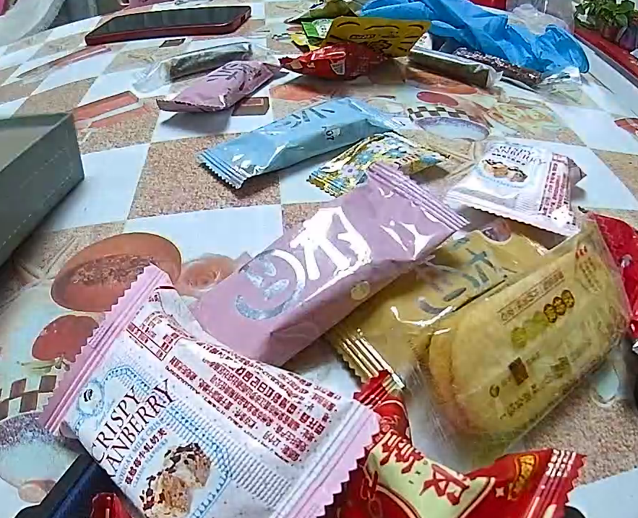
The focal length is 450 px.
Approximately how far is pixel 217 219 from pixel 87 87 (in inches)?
8.17

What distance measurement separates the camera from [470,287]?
0.429 feet

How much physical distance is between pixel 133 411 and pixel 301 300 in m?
0.052

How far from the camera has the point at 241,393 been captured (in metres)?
0.093

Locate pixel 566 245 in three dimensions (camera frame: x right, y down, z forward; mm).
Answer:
(81, -7, 131)

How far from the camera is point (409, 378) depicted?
11.6cm

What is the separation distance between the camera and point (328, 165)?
7.75 inches

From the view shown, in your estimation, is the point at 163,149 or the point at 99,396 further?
the point at 163,149

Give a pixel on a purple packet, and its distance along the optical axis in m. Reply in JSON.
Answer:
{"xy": [332, 268], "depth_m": 0.122}

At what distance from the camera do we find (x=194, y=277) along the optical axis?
15.1cm

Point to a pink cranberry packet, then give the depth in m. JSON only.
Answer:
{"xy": [209, 420], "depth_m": 0.089}

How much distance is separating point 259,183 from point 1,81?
0.358m

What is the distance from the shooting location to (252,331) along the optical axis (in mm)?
114

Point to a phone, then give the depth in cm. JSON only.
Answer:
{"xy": [165, 26], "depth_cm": 36.8}

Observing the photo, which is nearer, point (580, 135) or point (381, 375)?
point (381, 375)

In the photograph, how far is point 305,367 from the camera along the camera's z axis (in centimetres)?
12.7

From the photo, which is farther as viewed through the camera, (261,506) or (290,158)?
(290,158)

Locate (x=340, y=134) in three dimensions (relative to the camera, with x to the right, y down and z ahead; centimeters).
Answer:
(1.1, -6.0, 20.6)

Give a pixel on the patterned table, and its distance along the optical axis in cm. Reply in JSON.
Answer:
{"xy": [195, 191], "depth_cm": 18.8}

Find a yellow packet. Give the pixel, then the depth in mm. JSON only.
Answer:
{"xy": [519, 347], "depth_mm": 109}

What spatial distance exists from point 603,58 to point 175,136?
207.7cm

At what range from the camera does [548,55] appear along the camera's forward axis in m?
0.329
